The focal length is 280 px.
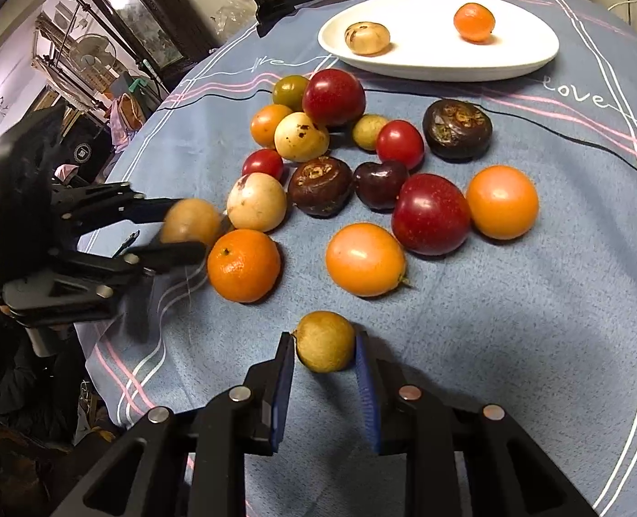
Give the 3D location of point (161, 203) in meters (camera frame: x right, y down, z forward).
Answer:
(-0.115, -0.041, 0.179)

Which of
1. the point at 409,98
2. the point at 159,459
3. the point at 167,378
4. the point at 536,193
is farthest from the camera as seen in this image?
the point at 409,98

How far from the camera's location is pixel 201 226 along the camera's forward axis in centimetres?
16.9

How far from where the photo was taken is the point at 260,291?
15.4 cm

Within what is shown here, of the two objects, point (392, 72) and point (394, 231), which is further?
point (392, 72)

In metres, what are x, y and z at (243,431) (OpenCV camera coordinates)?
(-0.021, 0.047, 0.063)

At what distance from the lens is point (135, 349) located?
186 millimetres

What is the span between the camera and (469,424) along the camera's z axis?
0.061 meters

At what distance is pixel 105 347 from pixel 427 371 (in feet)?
0.886

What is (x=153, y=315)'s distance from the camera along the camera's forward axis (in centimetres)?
19.5

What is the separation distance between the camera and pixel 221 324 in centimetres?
16.8

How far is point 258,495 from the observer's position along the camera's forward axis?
0.357 ft

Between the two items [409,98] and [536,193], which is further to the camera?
[409,98]

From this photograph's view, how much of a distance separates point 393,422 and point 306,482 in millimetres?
82

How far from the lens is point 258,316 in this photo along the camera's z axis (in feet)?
0.526

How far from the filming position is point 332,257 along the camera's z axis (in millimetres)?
131

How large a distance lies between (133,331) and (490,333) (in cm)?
25.6

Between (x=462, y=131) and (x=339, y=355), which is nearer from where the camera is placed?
(x=339, y=355)

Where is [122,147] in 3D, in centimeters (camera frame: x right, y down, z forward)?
(-149.1, -86.1, 162.7)

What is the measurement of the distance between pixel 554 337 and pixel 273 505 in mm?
166

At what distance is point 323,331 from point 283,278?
0.209ft

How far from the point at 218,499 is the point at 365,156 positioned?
0.641ft

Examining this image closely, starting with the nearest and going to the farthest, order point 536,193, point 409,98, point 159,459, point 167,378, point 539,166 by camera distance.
point 159,459
point 536,193
point 539,166
point 167,378
point 409,98
